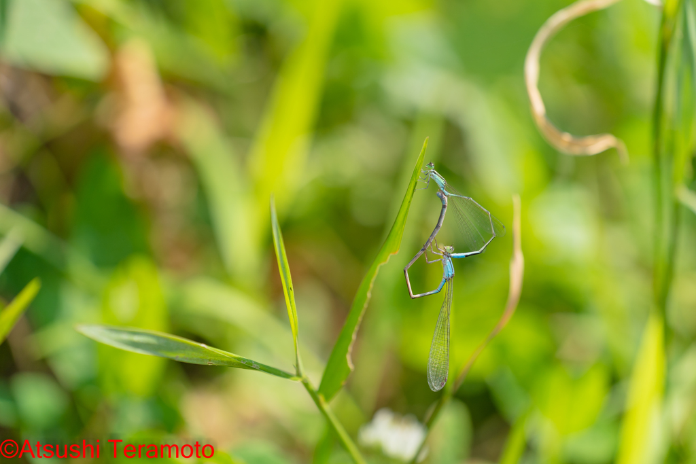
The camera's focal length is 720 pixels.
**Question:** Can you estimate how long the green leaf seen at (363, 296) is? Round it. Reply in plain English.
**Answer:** It comes to about 0.04 metres.

